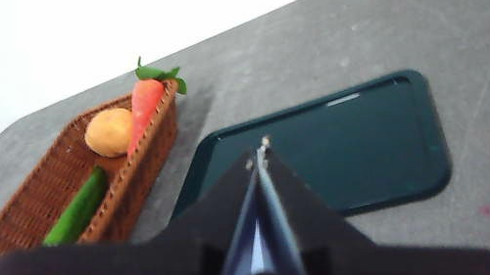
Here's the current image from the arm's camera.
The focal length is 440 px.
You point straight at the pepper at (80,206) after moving 0.20m left and 0.24m down.
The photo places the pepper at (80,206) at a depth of 0.49m.
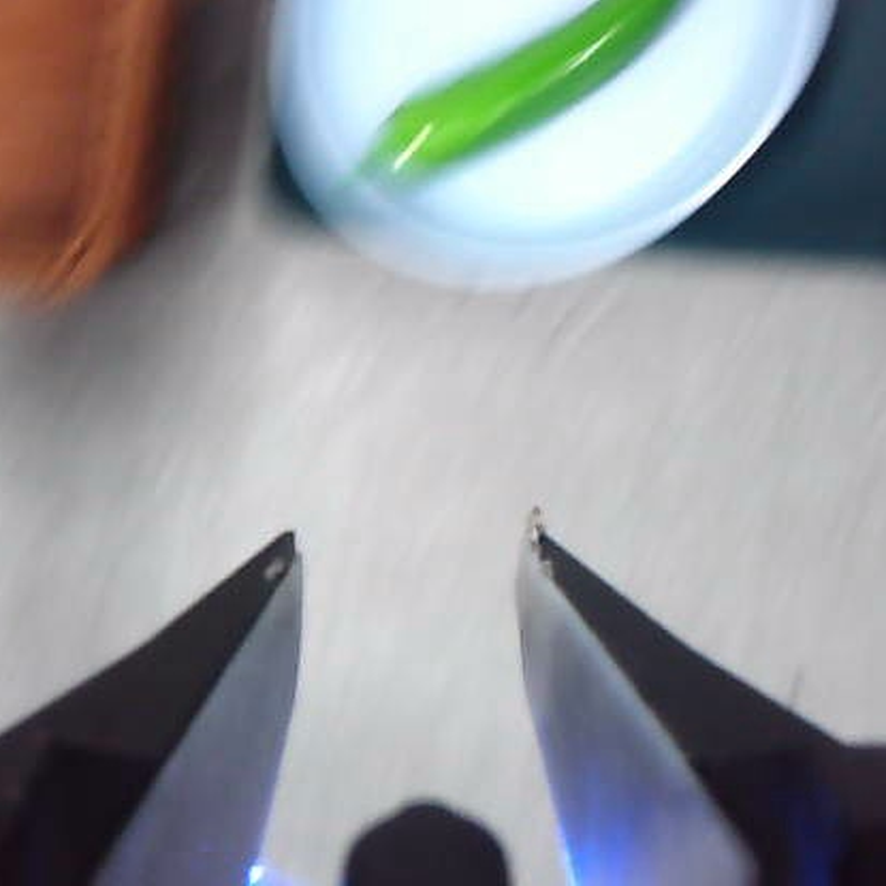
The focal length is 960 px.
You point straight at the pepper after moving 0.05m right and 0.05m up.
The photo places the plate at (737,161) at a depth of 0.31m.
